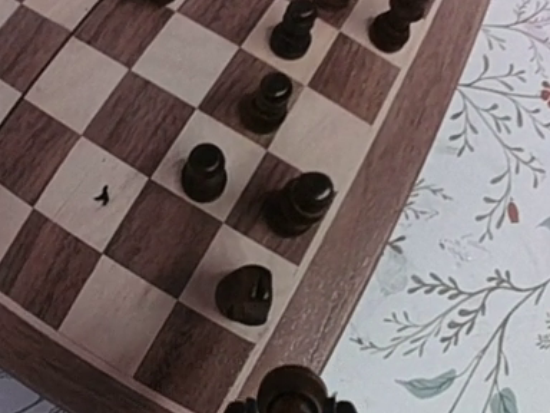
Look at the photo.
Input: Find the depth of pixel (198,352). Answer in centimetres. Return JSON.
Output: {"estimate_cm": 15.7}
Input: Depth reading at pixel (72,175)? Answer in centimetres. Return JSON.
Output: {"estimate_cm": 16.0}
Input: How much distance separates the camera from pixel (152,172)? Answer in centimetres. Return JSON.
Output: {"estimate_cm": 16.5}
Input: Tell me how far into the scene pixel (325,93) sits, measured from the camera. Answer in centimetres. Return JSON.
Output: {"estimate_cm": 18.3}
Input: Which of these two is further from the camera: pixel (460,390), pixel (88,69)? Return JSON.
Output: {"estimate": "pixel (460,390)"}
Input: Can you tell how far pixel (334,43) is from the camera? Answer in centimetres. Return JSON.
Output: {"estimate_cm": 18.8}
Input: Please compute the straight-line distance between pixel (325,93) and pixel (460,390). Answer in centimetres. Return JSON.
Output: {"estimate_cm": 13.9}
